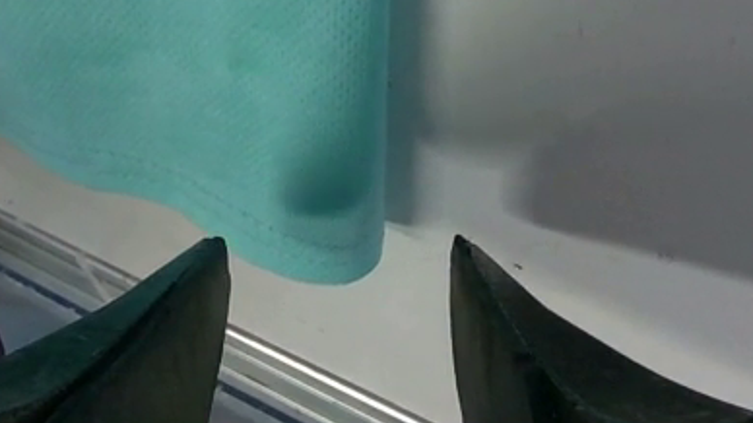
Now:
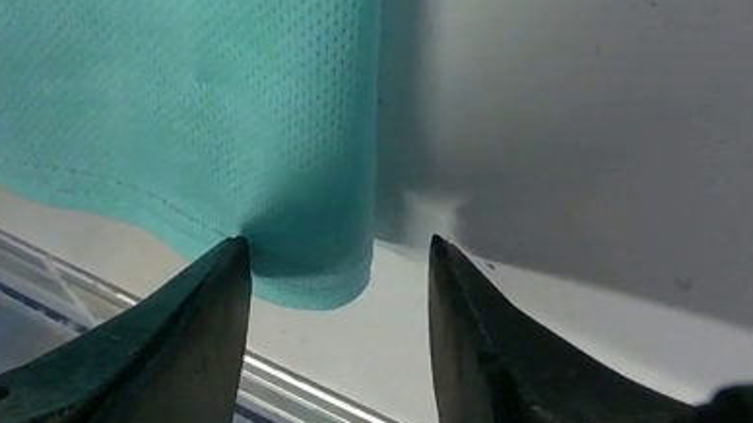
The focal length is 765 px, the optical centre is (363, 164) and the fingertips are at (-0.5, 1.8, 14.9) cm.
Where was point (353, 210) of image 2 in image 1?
[364, 188]
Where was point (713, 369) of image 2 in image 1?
[714, 319]
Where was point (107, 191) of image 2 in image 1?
[143, 173]
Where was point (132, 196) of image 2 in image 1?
[166, 178]
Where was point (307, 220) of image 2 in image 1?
[321, 198]
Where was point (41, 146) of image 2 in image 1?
[86, 131]
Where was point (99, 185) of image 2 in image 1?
[137, 167]
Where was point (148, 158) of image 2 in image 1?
[181, 141]
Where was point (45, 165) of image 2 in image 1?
[89, 149]
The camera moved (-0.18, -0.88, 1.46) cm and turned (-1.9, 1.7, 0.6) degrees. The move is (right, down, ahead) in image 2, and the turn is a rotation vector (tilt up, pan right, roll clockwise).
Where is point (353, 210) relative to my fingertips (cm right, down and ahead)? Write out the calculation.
In image 1: (364, 188)
Lens distortion: small
Without the rotation = (364, 188) rotated by (1.9, -1.7, -0.6) degrees = (341, 163)
Shift in y = 163 - 210 = -47 px
Pixels from centre = 163 - 164 = -1 px
Depth = (focal length * move down - pixels from centre * move ahead) / shift = (765 * (-0.88) - (-1) * 1.46) / (-47) = (-673.2 - (-1.46)) / (-47) = -671.74 / (-47) = 14.3 cm
Right of the camera = (x - centre x) * depth / focal length = (353 - 363) * 14.3 / 765 = -0.2 cm
Down from the camera = (y - centre y) * depth / focal length = (210 - 164) * 14.3 / 765 = 0.9 cm
Offset = (right, down, depth) - fingertips = (-0.2, 0.9, 14.3) - (-0.5, 1.8, 14.9) = (0.3, -0.9, -0.6) cm
Would closing now pinch that exact spot? maybe
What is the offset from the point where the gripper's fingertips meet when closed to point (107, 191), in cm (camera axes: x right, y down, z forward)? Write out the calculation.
In image 1: (143, 173)
Lens distortion: small
Without the rotation = (143, 173) rotated by (1.9, -1.7, -0.6) degrees = (118, 150)
Shift in y = 150 - 191 = -41 px
Pixels from centre = 150 - 164 = -14 px
Depth = (focal length * move down - pixels from centre * move ahead) / shift = (765 * (-0.88) - (-14) * 1.46) / (-41) = (-673.2 - (-20.44)) / (-41) = -652.76 / (-41) = 15.9 cm
Right of the camera = (x - centre x) * depth / focal length = (107 - 363) * 15.9 / 765 = -5.3 cm
Down from the camera = (y - centre y) * depth / focal length = (191 - 164) * 15.9 / 765 = 0.6 cm
Offset = (right, down, depth) - fingertips = (-5.3, 0.6, 15.9) - (-0.5, 1.8, 14.9) = (-4.8, -1.2, 1.0) cm
Would closing now pinch that exact spot? no
